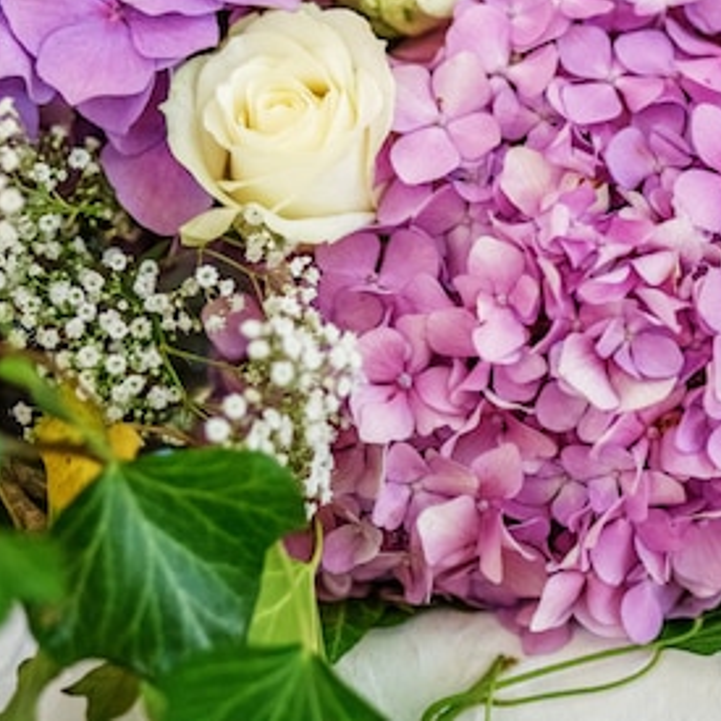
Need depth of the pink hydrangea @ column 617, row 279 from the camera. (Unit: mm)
614 mm.
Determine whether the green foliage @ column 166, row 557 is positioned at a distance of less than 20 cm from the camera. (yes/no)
No.
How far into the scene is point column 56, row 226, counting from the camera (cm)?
62.9 cm.
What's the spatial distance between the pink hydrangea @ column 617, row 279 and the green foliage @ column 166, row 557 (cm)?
12.4 cm.
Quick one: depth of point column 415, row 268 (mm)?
633 mm.
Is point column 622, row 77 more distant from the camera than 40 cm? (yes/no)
Yes.
